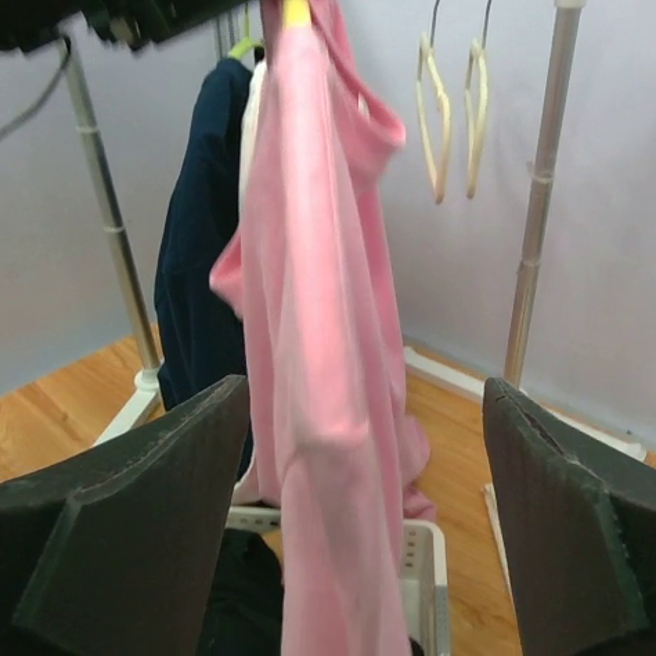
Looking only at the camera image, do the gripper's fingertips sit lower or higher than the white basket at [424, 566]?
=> In the camera image, the gripper's fingertips appear higher than the white basket at [424, 566].
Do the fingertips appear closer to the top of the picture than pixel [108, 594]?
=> Yes.
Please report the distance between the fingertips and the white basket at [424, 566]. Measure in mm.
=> My estimate: 422 millimeters.
